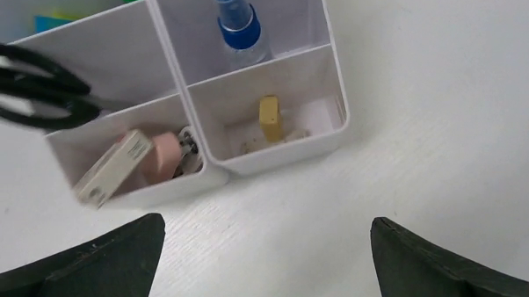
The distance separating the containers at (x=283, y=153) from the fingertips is 4 in.
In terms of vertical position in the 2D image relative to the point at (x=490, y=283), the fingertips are further up.
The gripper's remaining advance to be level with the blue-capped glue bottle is 4 in.
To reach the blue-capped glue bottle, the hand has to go left.
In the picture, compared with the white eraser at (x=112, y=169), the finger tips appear lower.
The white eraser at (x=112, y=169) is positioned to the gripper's left.
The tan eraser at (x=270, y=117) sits 10 in from the camera.
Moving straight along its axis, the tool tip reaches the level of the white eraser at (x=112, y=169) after 2 in.
